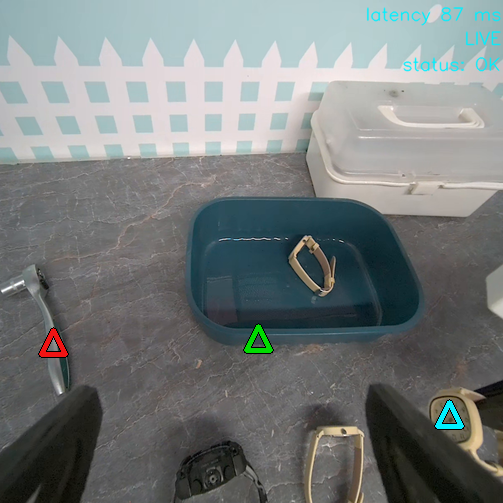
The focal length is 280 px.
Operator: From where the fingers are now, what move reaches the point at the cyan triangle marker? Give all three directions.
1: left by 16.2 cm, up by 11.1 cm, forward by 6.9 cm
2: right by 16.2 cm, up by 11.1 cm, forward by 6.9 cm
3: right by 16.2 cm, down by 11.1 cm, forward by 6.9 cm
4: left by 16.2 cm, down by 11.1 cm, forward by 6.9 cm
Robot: 3: right by 16.2 cm, down by 11.1 cm, forward by 6.9 cm
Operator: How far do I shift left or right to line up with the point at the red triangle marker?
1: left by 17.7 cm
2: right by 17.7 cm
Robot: 1: left by 17.7 cm
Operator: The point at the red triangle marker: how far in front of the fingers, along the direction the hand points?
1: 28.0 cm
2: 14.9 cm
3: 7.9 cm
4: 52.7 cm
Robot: 2: 14.9 cm
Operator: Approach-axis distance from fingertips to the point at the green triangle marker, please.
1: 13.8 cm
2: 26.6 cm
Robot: 1: 13.8 cm
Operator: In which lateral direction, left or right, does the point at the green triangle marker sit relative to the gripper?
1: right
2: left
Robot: 1: right
